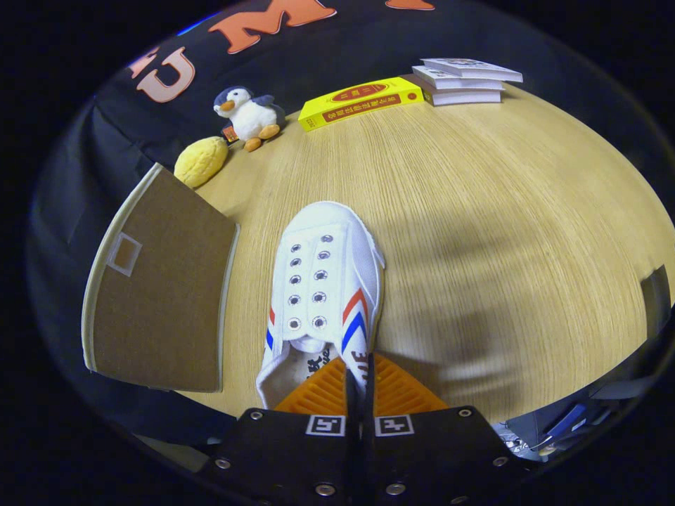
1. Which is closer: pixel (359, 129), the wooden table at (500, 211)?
The closer one is the wooden table at (500, 211).
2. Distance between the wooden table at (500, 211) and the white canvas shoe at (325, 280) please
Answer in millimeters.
Close to 178 mm.
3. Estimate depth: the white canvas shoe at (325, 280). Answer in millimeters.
167 mm.
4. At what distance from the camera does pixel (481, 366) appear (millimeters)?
Its depth is about 126 mm.
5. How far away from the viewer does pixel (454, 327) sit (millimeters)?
The depth is 150 mm.
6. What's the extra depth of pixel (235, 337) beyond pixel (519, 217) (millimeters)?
That's about 63 mm.
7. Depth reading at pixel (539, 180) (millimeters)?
Close to 170 mm.
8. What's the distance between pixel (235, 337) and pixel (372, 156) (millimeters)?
I'd say 316 mm.
